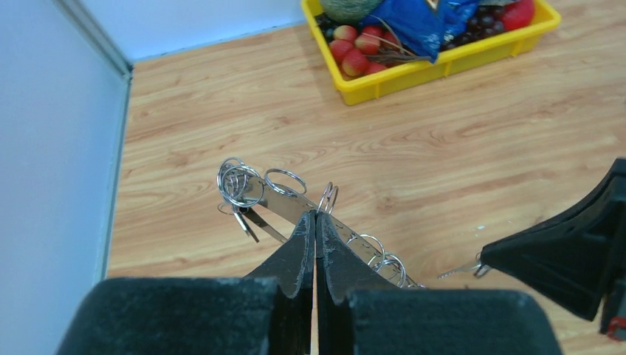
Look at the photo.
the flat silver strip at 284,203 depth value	168 millimeters.
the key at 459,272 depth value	397 millimeters.
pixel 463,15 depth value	483 millimeters.
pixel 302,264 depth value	89 millimeters.
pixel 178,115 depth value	580 millimeters.
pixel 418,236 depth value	424 millimeters.
